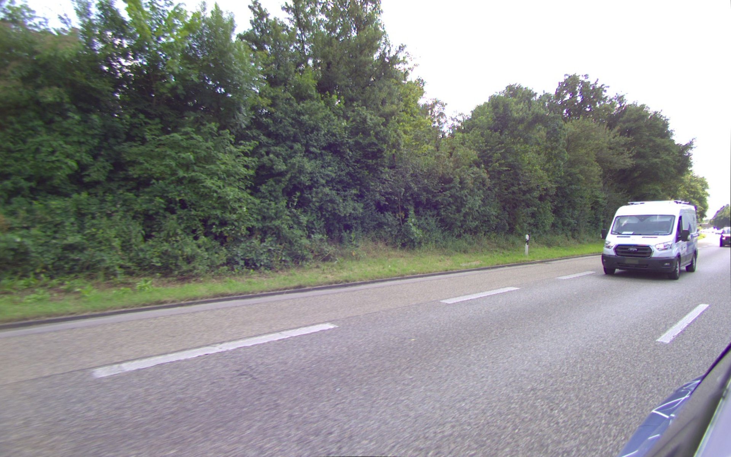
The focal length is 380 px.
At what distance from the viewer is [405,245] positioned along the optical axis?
16438mm

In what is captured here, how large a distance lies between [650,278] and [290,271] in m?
10.8

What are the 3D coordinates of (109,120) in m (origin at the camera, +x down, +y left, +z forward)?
(-2.71, 6.80, 10.25)

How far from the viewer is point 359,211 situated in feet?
49.0

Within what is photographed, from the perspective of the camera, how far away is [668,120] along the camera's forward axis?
43.9m

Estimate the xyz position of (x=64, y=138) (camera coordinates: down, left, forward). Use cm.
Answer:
(-199, 712, 909)

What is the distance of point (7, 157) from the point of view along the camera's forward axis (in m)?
8.49

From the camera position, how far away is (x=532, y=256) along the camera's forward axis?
1764 centimetres

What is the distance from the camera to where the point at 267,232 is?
11.7 metres

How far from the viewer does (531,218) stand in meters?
24.0

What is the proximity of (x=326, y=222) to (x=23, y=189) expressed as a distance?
29.0ft

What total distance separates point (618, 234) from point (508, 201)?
1035 centimetres

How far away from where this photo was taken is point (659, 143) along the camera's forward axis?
40.4 m

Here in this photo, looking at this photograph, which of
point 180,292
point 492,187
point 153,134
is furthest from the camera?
point 492,187

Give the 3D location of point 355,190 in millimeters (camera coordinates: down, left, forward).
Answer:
(-1297, 200, 15064)

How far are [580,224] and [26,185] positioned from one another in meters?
33.4

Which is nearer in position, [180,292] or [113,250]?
[180,292]

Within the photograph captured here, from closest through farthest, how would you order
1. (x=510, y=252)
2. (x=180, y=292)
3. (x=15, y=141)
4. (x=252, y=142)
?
(x=180, y=292) < (x=15, y=141) < (x=252, y=142) < (x=510, y=252)

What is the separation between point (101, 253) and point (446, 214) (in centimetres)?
1400

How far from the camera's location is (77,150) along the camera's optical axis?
9.43 metres

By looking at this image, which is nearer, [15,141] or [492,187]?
[15,141]

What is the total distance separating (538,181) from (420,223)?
10425 mm

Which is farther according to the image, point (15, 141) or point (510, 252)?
point (510, 252)
